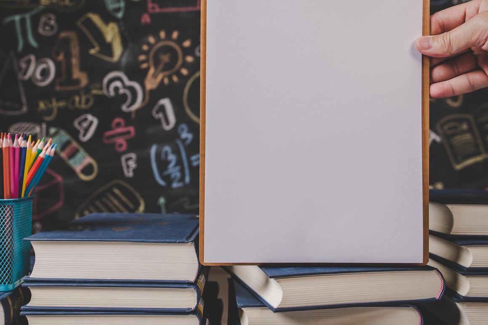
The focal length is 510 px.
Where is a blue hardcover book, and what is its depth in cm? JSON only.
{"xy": [339, 286], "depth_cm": 47.7}
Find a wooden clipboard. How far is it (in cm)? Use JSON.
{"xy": [425, 73], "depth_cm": 48.7}
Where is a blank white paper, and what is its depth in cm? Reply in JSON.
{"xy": [313, 109], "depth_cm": 48.4}
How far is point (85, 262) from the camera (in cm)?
49.7
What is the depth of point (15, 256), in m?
0.545
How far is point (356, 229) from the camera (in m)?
0.482
